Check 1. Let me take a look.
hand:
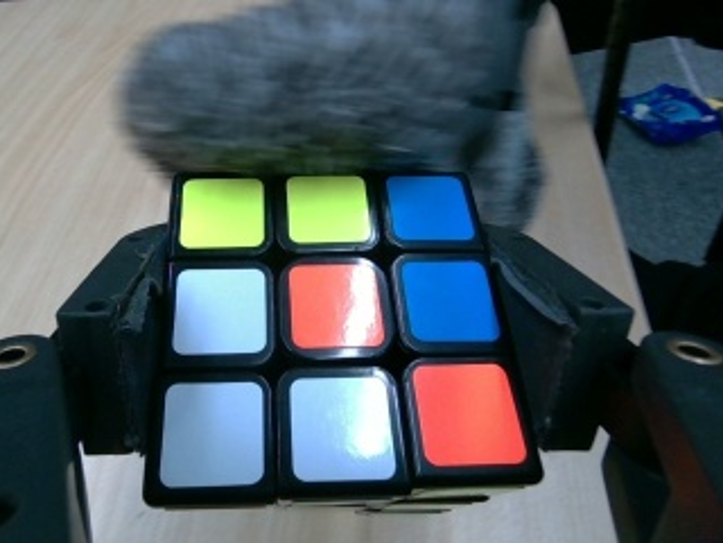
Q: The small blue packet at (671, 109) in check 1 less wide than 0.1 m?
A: No.
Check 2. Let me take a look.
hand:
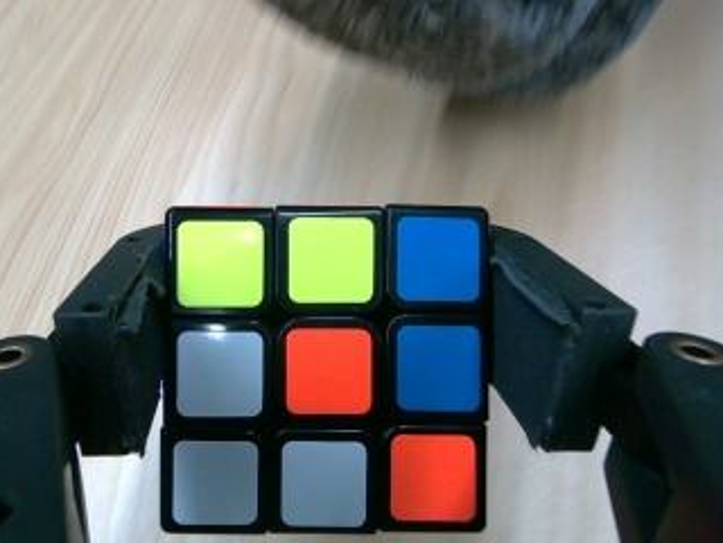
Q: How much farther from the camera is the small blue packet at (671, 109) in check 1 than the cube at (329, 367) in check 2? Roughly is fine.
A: 1.2 m.
